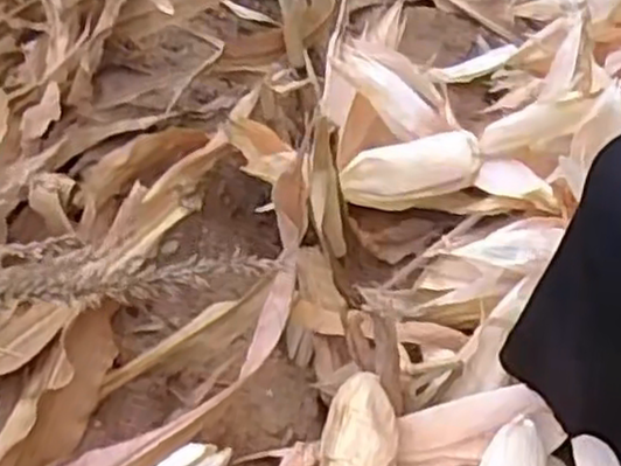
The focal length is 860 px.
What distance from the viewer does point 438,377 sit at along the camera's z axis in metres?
0.916

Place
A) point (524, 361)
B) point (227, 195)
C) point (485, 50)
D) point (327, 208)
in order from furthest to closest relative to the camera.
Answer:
point (485, 50) > point (227, 195) > point (327, 208) > point (524, 361)

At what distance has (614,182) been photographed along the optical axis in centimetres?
58.3

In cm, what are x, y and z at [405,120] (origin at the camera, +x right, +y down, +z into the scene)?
(12.6, -14.8, 112.6)

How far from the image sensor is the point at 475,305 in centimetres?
100.3

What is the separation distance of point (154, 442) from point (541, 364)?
36.8cm

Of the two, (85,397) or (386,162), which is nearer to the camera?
(85,397)

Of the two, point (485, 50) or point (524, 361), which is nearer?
point (524, 361)

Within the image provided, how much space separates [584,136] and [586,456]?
35.9 centimetres

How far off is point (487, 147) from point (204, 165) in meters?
0.363

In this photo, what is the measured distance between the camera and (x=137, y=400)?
95.8cm

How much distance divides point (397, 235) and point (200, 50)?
570mm

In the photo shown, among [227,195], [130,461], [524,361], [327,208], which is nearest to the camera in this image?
[130,461]

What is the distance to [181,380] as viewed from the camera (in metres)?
0.977

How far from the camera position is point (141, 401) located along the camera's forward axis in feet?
3.149

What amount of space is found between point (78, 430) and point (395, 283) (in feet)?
1.334

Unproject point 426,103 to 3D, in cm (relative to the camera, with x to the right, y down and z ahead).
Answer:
(15.8, -17.7, 115.7)

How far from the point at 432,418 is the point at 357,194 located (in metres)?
0.319

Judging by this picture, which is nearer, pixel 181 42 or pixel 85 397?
pixel 85 397

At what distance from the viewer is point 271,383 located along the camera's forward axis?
100.8cm

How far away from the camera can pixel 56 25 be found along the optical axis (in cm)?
130.4

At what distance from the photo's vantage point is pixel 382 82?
114.8cm

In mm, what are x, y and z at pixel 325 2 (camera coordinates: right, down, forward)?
(24, -388, 1435)
